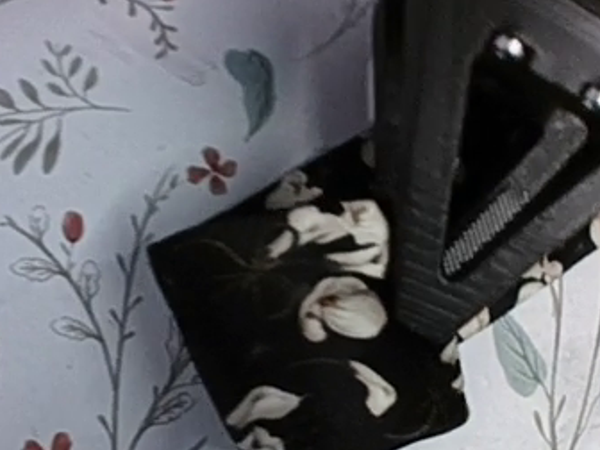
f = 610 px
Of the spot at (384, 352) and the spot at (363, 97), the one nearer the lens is the spot at (384, 352).
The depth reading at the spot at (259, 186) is 15.8 cm.
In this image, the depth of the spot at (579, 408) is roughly 16.4 cm.
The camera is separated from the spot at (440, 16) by 10.5 cm.
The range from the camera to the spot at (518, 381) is 16.2 cm.
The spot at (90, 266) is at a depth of 14.3 cm.
